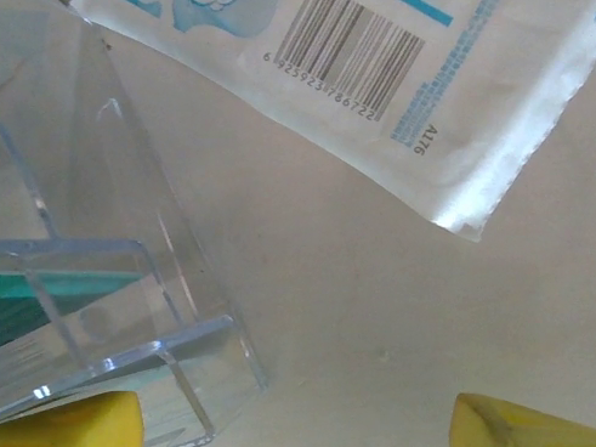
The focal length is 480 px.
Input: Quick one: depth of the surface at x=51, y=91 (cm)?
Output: 12.2 cm
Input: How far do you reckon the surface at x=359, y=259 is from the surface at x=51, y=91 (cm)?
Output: 8.9 cm
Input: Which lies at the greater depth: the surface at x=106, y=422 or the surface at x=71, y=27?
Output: The surface at x=71, y=27
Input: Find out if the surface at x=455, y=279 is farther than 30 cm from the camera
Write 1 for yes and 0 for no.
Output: 0
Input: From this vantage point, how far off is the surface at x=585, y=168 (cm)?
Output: 10.0 cm
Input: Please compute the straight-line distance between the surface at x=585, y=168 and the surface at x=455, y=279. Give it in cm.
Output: 3.5 cm
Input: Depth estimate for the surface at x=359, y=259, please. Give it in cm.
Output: 11.2 cm
